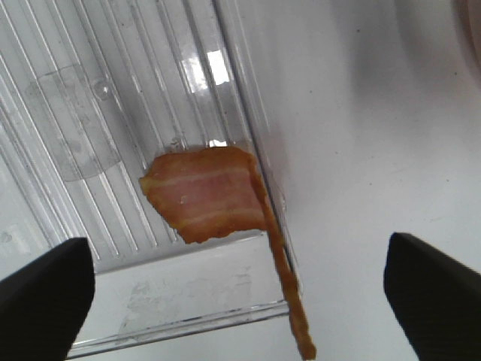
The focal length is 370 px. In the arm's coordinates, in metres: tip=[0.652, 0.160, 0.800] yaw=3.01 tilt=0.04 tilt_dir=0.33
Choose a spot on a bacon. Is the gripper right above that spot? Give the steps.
Bacon: pixel (207, 195)
Spot straight below the gripper: (241, 181)
Gap right in the image ≈ -0.016 m
Gap up in the image ≈ -0.008 m
Image right, in the arm's axes = (cos(yaw), sin(yaw)) = (cos(3.01), sin(3.01)) = (-0.991, 0.131)
Image up, in the arm's axes = (-sin(yaw), cos(yaw)) = (-0.131, -0.991)
Move = gap right * image right + gap up * image up = -0.016 * (-0.991, 0.131) + (-0.008) * (-0.131, -0.991) = (0.017, 0.006) m
New position = tip + move = (0.652, 0.160) + (0.017, 0.006) = (0.669, 0.166) m
Distance to move = sqrt(0.017^2 + 0.006^2) = 0.018 m
Lined up (within 0.02 m)? 0.018 < 0.02, so yes
